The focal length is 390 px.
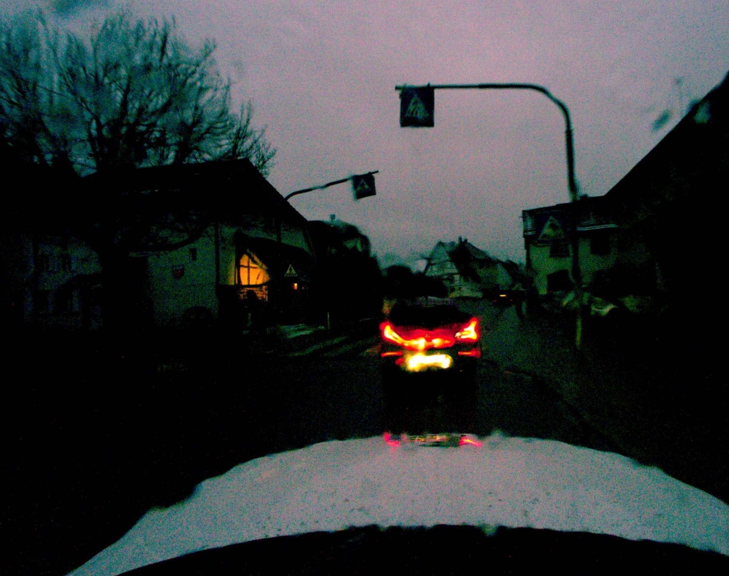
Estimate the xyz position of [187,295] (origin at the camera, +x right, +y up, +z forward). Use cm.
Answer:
(-915, -39, 2301)

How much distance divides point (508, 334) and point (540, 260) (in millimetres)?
21993

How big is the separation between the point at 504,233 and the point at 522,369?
322 centimetres

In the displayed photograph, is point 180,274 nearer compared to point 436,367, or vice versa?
point 436,367

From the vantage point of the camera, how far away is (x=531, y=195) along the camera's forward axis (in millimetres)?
8422

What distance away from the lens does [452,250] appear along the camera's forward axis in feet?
245

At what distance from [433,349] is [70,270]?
26051 mm

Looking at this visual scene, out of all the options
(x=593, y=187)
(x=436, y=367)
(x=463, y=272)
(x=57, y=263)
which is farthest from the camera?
(x=463, y=272)

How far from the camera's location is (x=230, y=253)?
23180mm

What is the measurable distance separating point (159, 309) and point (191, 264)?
309cm

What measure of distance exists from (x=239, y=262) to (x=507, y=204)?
18.4 m

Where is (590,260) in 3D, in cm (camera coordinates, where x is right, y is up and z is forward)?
(1848, 221, 2936)

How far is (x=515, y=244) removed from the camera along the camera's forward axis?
862cm

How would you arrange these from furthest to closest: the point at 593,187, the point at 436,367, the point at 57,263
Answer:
the point at 57,263, the point at 593,187, the point at 436,367

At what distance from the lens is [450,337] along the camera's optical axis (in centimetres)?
623

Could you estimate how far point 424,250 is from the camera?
6.26m

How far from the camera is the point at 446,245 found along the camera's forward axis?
74210 millimetres

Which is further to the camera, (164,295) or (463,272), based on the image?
(463,272)

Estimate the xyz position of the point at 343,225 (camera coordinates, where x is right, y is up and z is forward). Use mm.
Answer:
(-2551, 8787, 56879)

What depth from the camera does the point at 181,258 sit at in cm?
2328

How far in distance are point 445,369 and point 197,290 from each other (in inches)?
766

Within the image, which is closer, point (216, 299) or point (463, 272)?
point (216, 299)

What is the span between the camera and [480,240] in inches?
342
